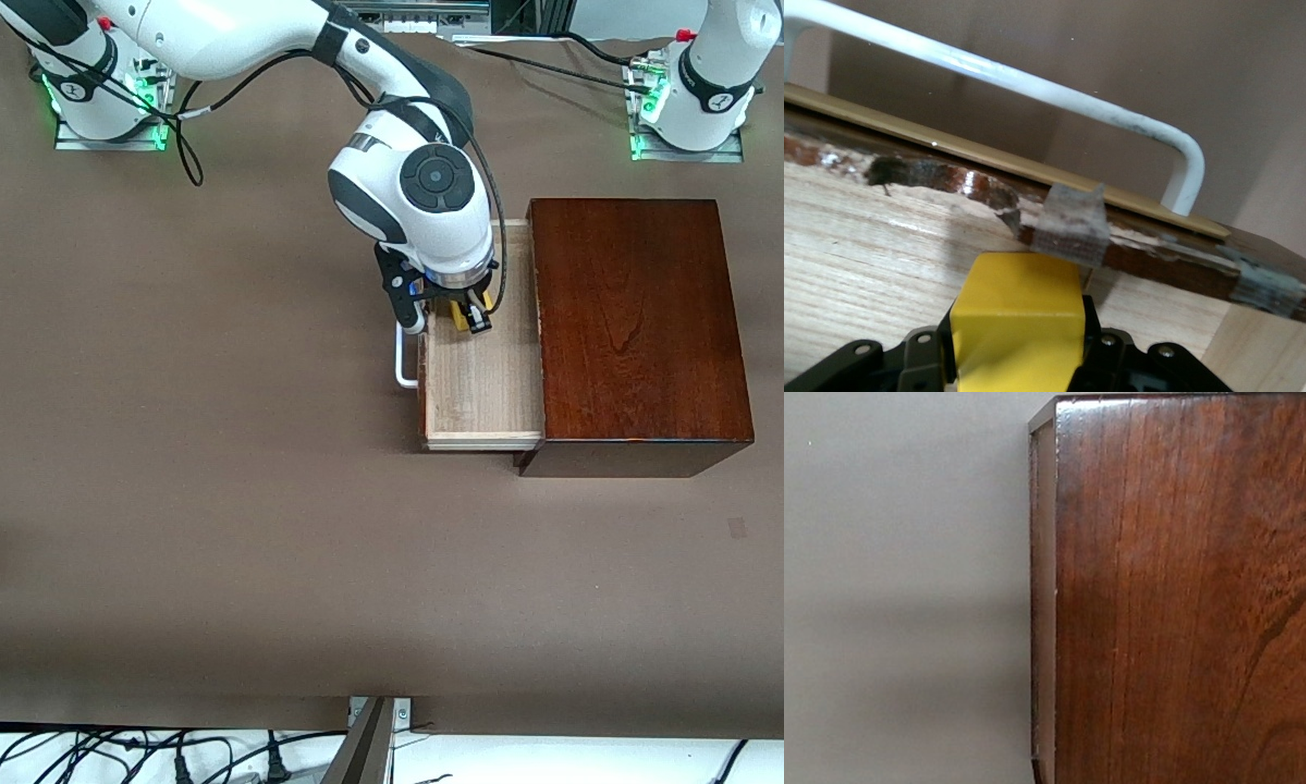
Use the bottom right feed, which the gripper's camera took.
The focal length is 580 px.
Find the distance between the box at x=1235, y=634 and the camera. I need it in cm. Roughly is fine.

36 centimetres

How distant is the surface at x=1091, y=516 from the box at x=1235, y=634? I need it in cm. Roughly is fine.

11 centimetres

Depth to the surface at x=1158, y=598, please. I need it in cm. Roughly is fine.

35 centimetres

quick q: the surface at x=802, y=426 farther from cam than the surface at x=1269, y=405? True or false?

True

